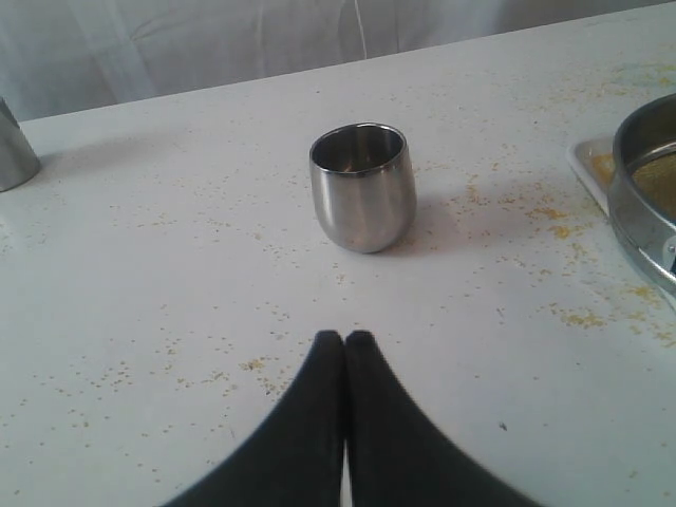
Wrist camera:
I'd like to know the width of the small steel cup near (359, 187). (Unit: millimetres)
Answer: Close to 70 mm.
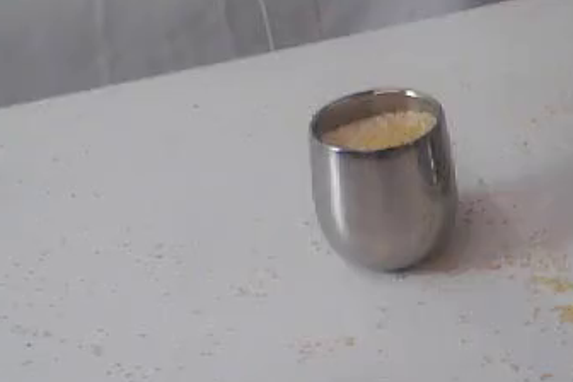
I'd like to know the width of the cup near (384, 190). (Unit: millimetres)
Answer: Close to 69 mm.
